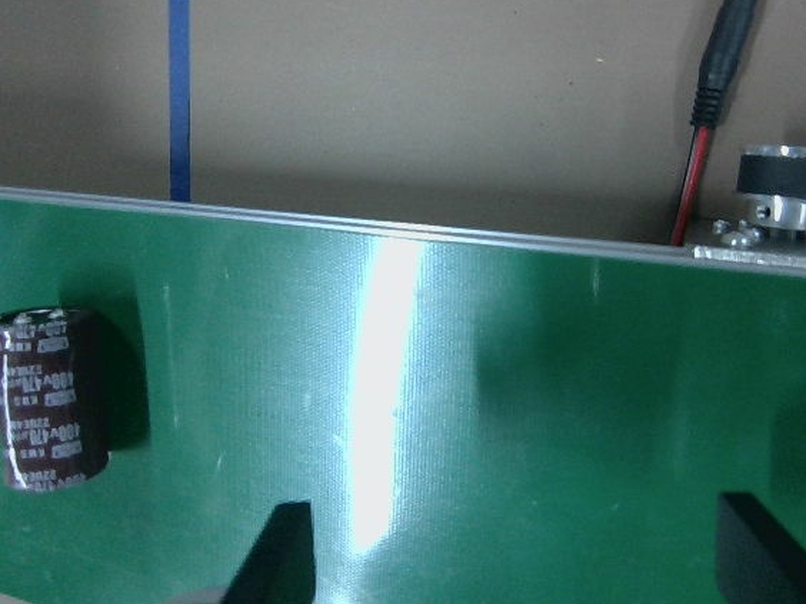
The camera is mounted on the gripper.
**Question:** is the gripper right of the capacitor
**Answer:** yes

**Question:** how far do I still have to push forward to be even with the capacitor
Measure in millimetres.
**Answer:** about 33 millimetres

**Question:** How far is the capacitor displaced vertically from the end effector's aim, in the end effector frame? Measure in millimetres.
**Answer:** 12 millimetres up

